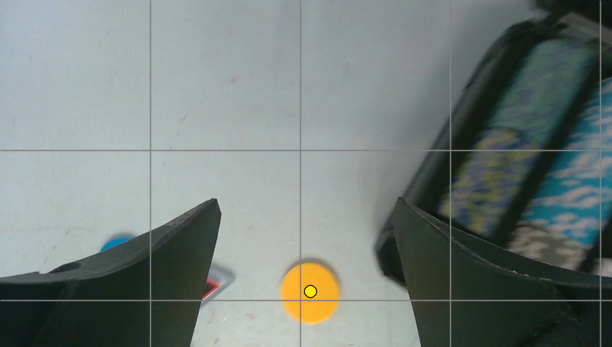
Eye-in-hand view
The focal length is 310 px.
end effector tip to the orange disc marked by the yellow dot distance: 14 cm.
